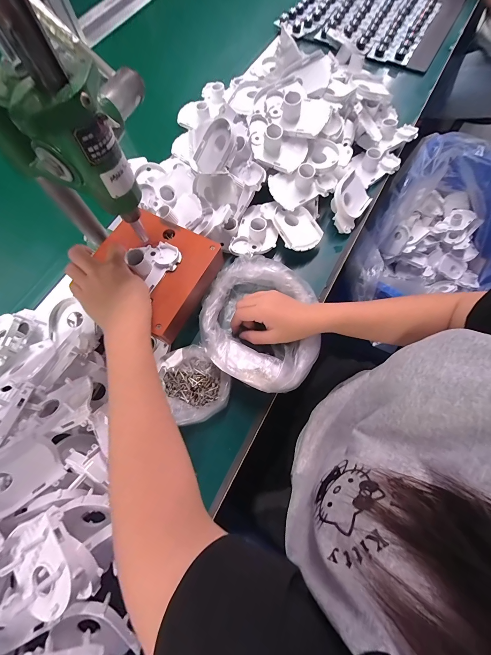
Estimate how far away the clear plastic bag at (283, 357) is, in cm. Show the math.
Endpoints: (260, 255), (260, 391)
Physical span ~ 19.4 cm
Span in the image = 391 - 255 = 136 px
Focal length ~ 270 px
Depth = focal length * physical span / span in the image = 270 * 19.4 / 136 = 38.5 cm
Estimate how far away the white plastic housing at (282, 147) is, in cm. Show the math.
Endpoints: (248, 126), (307, 153)
Physical span ~ 10.3 cm
Span in the image = sqrt((307 - 248)**2 + (153 - 126)**2) = 65 px
Depth = focal length * physical span / span in the image = 270 * 10.3 / 65 = 42.8 cm
